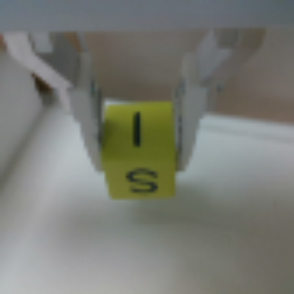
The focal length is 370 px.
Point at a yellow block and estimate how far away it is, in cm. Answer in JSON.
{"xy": [138, 152], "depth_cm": 18.9}
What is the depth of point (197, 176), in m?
0.223
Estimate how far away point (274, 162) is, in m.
0.227
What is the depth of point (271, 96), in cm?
36.4
